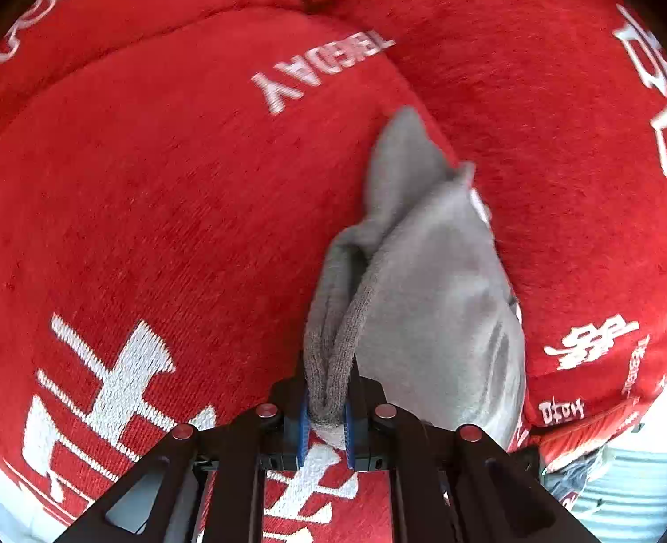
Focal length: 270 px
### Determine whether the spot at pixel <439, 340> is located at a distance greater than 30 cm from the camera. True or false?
False

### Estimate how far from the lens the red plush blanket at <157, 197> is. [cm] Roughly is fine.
Approximately 10 cm

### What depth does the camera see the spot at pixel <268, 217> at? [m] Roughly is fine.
Approximately 0.13 m

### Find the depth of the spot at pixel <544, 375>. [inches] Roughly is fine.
Approximately 18 in

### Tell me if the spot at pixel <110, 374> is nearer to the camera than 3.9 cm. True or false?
False

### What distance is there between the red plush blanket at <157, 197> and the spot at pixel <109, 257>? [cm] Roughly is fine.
Approximately 3 cm

